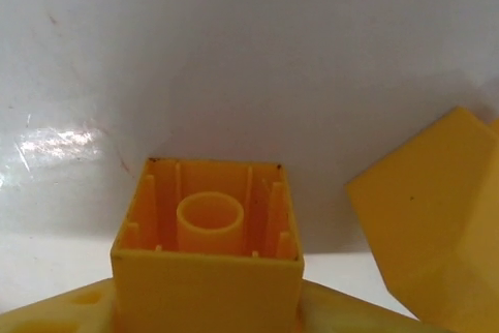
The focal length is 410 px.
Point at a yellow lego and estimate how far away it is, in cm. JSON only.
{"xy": [444, 205], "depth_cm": 6.9}
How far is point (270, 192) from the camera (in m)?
0.09
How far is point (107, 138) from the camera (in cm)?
9.1
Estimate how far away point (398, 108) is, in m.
0.08
